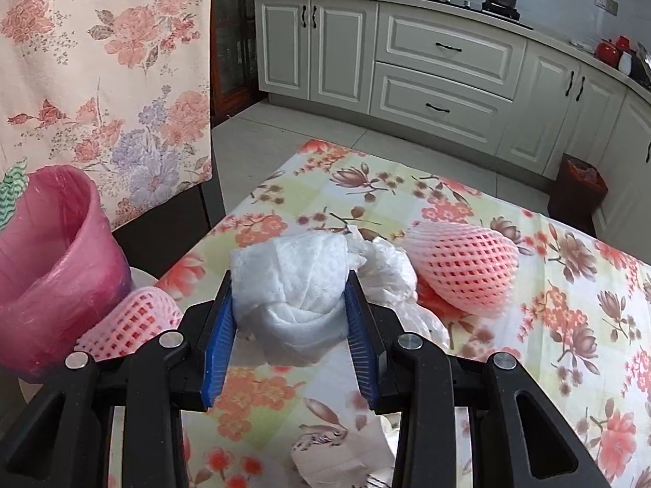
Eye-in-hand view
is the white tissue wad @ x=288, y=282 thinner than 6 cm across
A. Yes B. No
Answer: A. Yes
